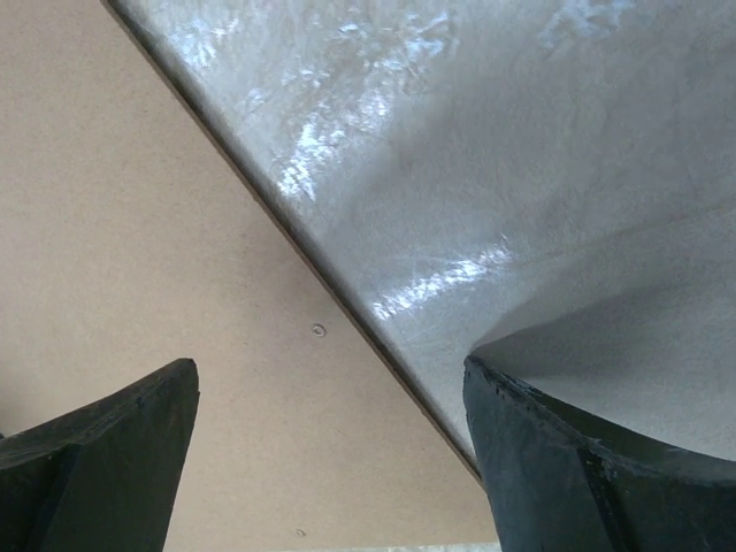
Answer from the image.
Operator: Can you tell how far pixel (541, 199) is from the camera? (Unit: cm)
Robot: around 12 cm
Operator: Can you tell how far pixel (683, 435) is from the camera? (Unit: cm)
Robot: around 14 cm
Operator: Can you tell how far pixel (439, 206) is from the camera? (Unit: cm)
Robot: around 13 cm
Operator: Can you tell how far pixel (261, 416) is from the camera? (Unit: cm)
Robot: around 22 cm
